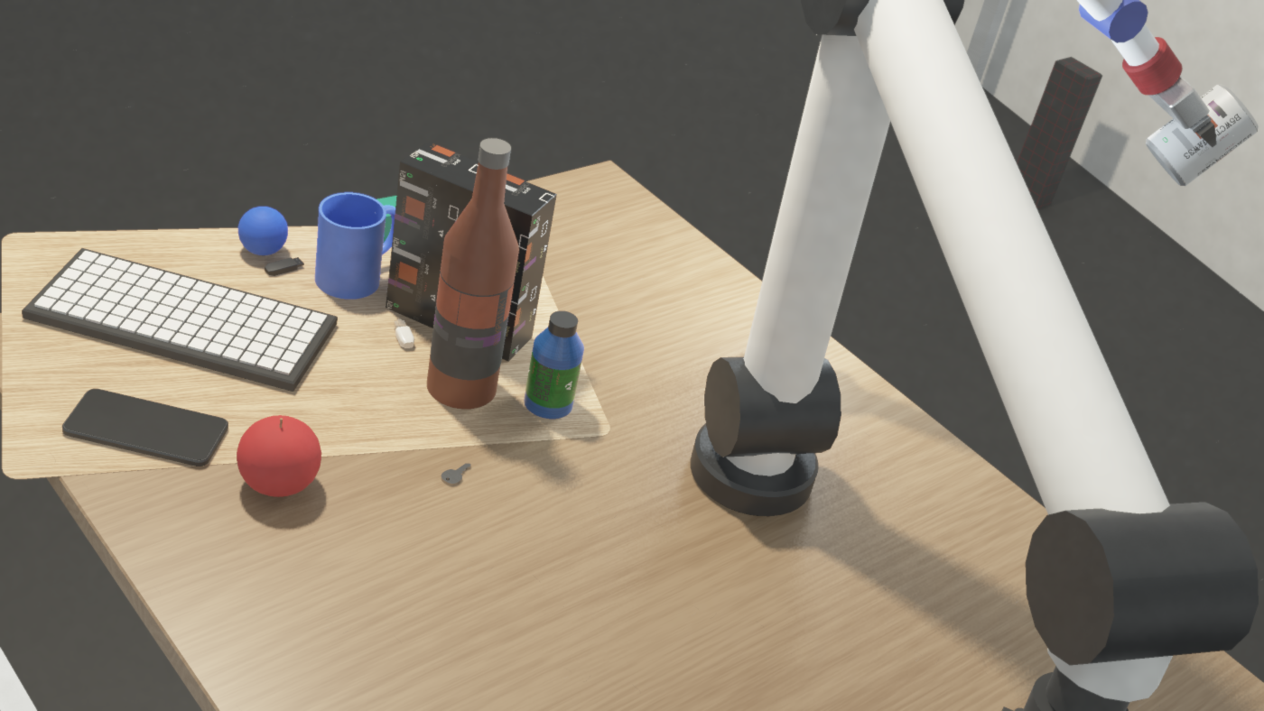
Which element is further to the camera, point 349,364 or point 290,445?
point 349,364

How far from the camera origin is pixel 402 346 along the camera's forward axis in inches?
66.50

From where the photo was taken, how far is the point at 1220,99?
5.936 ft

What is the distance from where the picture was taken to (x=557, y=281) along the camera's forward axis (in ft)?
6.063

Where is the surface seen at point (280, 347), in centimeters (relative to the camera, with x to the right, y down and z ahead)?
(-37.5, -0.8, 162.8)

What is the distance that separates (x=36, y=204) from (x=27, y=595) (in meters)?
1.155

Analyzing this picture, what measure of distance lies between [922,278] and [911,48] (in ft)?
8.312

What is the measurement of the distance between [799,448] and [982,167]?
469mm

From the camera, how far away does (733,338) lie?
181.7 centimetres

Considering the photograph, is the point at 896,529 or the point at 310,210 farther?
the point at 310,210

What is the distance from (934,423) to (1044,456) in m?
0.708

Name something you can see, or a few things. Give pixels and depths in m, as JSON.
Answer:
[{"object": "mug", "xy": [351, 244], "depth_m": 1.699}, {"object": "plug", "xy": [283, 266], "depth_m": 1.757}]

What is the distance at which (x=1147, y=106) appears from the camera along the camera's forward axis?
4.105 m

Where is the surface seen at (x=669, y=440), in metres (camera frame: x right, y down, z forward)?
(0.040, 0.092, 1.646)

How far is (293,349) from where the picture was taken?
162.8 cm

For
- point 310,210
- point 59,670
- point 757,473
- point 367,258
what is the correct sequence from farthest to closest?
point 310,210, point 59,670, point 367,258, point 757,473

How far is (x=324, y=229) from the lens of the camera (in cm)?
170.0

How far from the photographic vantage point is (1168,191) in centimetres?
408.6
